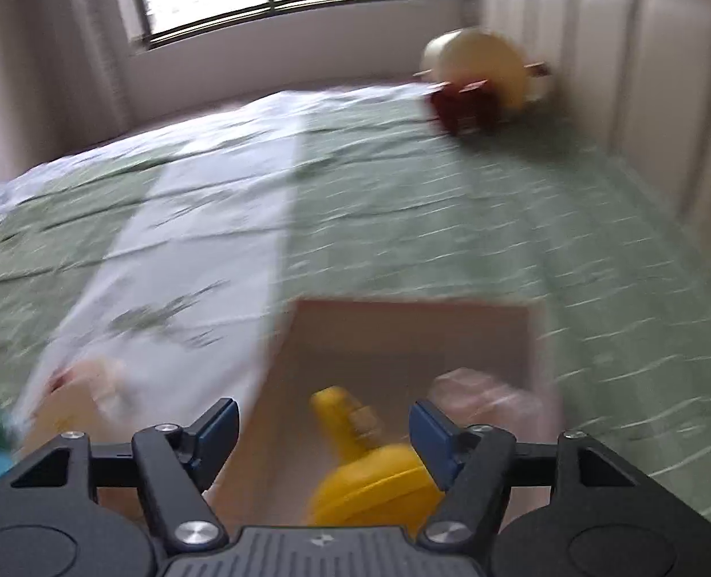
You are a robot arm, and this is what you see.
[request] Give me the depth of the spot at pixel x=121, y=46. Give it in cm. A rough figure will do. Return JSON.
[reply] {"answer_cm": 170}
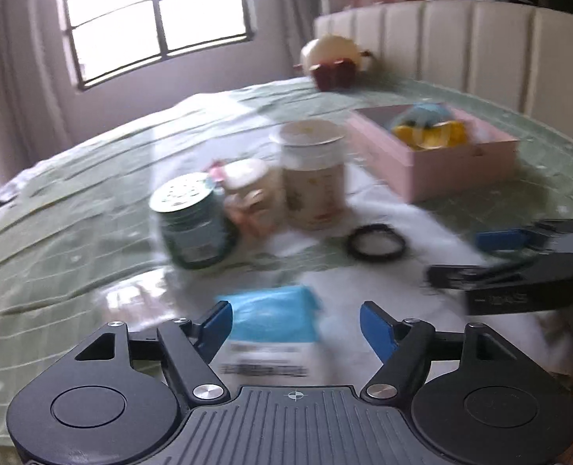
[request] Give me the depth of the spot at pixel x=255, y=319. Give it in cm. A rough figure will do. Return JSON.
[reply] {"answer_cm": 18}
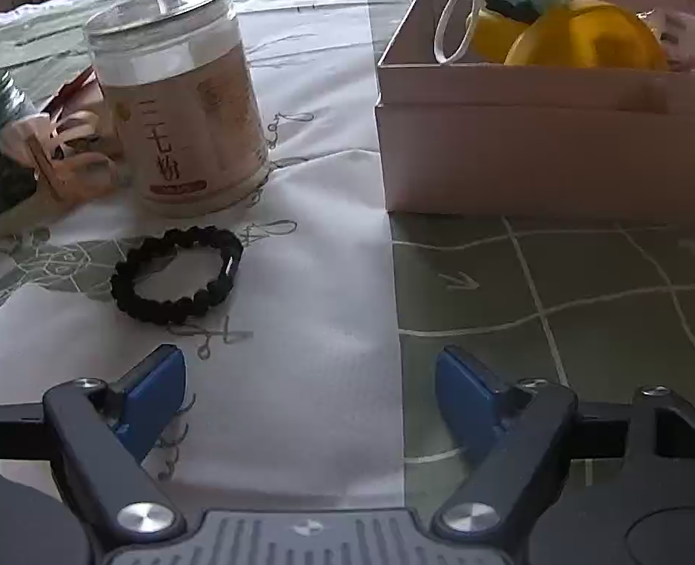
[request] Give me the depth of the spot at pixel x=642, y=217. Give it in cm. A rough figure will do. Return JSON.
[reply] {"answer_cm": 21}
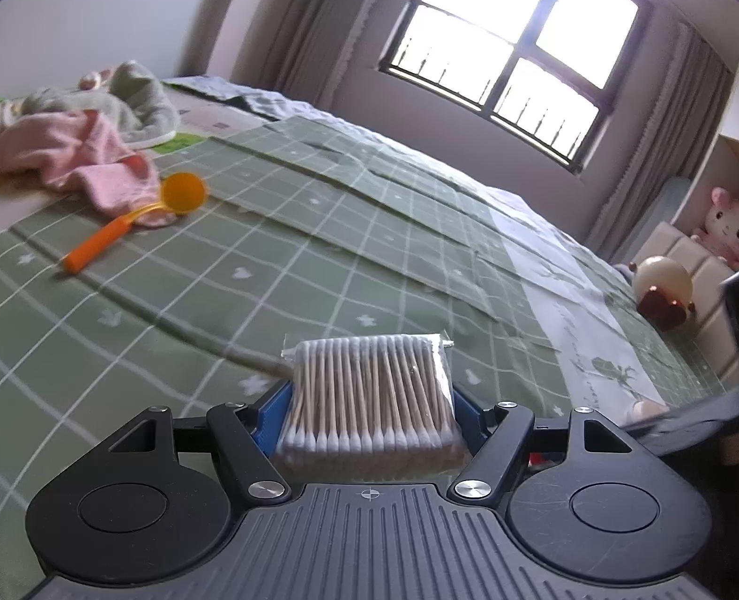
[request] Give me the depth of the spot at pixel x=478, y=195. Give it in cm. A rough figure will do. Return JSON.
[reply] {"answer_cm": 88}
